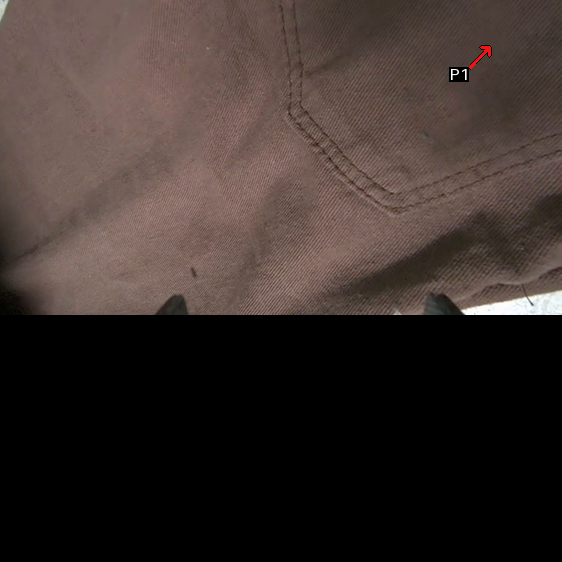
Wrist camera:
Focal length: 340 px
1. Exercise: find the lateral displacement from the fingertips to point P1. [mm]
Right by 66 millimetres.
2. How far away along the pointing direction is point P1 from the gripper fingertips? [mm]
Approx. 56 millimetres.
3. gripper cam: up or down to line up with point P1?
Up.
